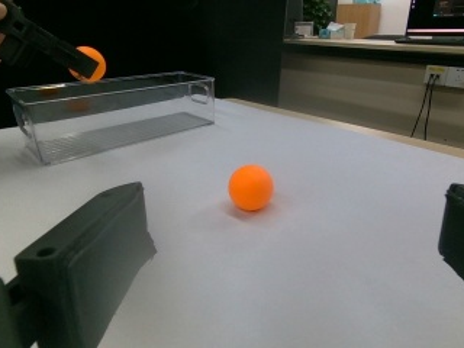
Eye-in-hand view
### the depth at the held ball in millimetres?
365 mm

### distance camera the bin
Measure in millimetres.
396 mm

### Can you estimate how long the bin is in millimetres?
254 mm

